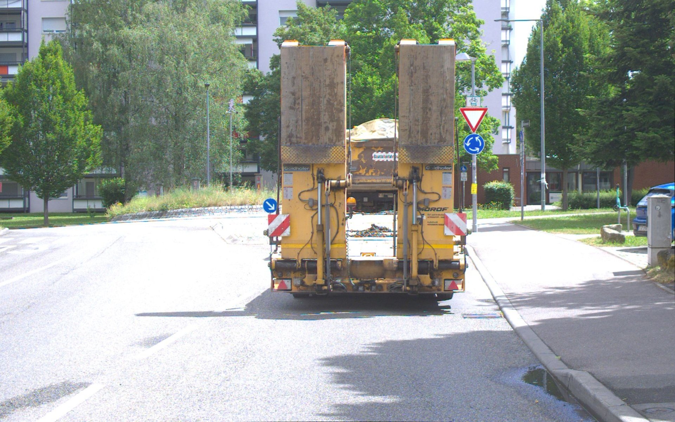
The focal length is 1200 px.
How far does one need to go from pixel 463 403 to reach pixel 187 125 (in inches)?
2821

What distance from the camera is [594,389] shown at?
9.06 meters

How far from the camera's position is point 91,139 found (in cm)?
6924

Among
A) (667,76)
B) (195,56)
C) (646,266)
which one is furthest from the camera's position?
(195,56)

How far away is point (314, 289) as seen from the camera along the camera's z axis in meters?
15.5

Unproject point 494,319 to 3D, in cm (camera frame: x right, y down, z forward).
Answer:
(201, 141, 1520)

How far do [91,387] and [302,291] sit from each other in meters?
6.42

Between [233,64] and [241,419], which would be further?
[233,64]

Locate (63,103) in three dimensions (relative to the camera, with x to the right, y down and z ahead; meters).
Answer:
(-15.38, -5.78, 68.27)

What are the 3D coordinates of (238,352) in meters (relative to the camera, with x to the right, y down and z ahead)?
(-0.94, 1.41, 11.71)

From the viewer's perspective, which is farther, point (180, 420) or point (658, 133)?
point (658, 133)

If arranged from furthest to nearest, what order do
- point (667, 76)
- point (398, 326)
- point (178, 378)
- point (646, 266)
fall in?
point (667, 76), point (646, 266), point (398, 326), point (178, 378)

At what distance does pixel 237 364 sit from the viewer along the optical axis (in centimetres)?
1096

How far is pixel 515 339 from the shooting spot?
1305cm

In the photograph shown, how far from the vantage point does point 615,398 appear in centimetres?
860

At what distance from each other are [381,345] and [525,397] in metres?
3.17

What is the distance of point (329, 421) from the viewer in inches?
325

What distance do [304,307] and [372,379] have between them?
6175 mm

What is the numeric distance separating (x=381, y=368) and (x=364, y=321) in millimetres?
3869

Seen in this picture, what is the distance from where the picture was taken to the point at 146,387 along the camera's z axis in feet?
31.3

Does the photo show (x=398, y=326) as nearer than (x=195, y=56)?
Yes

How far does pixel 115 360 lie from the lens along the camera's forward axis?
36.5 ft

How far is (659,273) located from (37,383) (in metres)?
12.4
